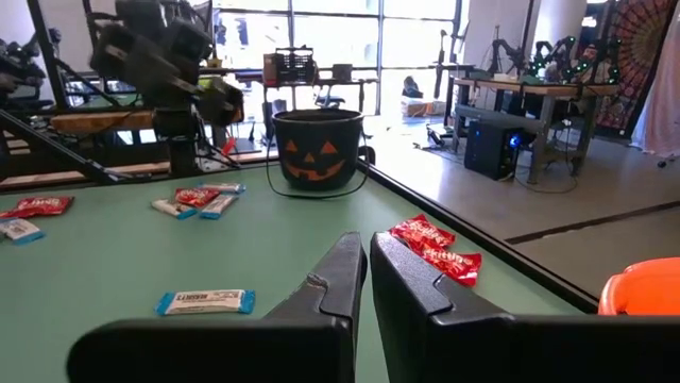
Q: How far across, left or right, is the shiny red packet seen at (414, 230) from the jaws? Tell me briefly.
A: 86 millimeters to the right to line up with the shiny red packet seen at (414, 230).
Q: After a 200 millimeters push forward along its pointing axis, is the end effector still shy of the shiny red packet seen at (414, 230)?
A: Yes.
